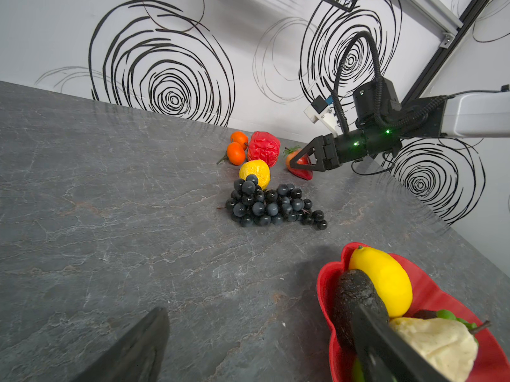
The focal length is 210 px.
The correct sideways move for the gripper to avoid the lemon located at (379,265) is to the left.
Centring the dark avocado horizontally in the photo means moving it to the left.
